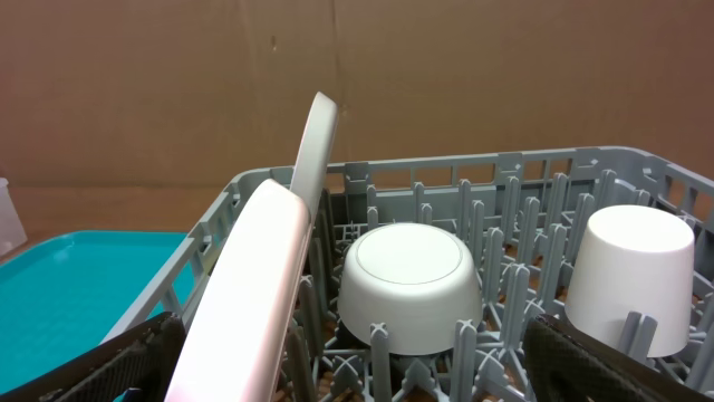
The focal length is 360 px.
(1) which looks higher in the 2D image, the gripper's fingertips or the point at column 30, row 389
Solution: The gripper's fingertips
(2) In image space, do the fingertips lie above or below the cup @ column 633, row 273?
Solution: Below
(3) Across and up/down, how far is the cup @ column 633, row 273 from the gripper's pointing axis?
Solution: Right by 177 mm; down by 66 mm
